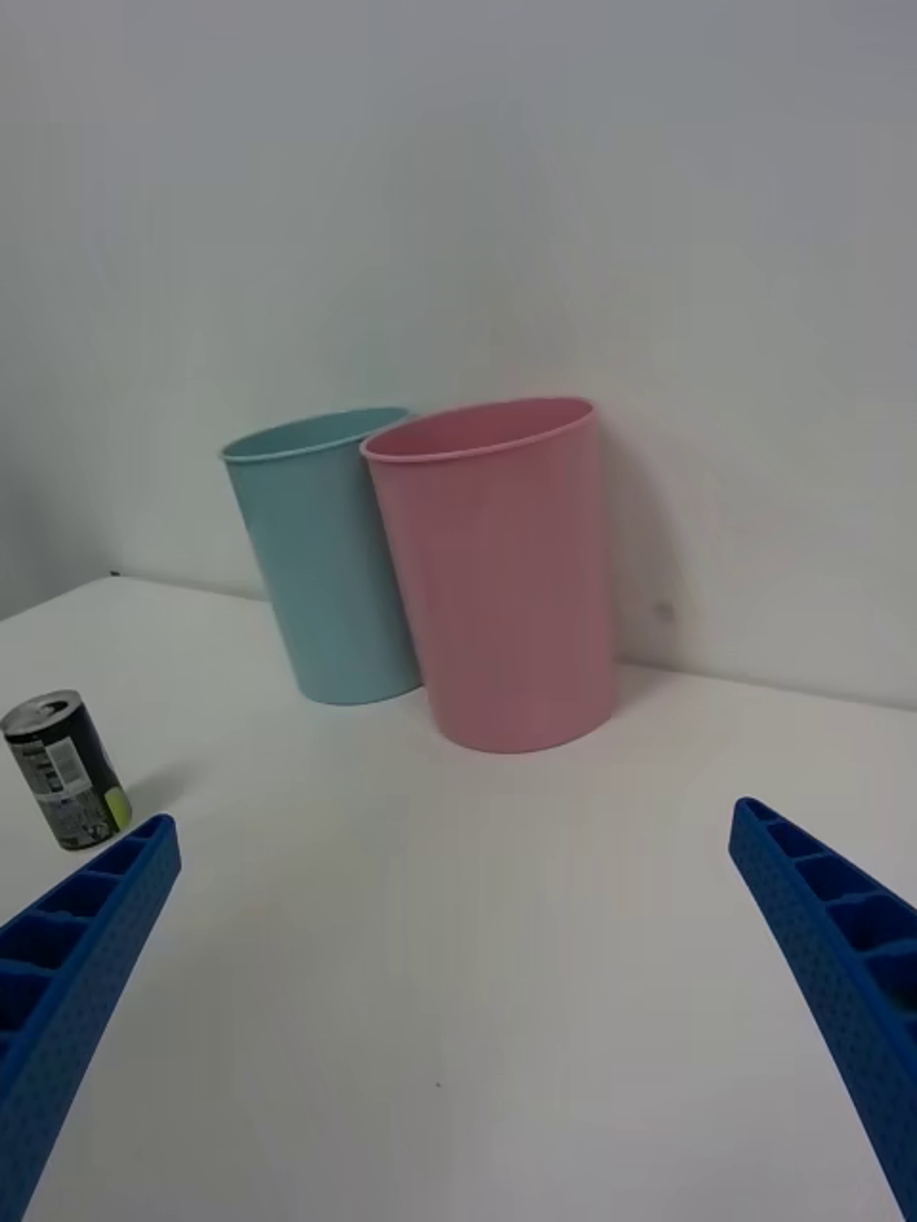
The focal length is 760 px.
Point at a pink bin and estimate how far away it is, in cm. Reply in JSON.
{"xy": [497, 545], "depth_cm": 46.6}
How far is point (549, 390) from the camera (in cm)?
56.7
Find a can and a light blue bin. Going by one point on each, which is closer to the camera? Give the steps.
Can: at (58, 749), depth ≈ 49.0 cm
Light blue bin: at (310, 510), depth ≈ 56.4 cm
Compare the depths: 49.0 < 56.4
Closer to the camera: can
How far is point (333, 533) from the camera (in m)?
0.573
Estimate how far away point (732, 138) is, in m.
0.423
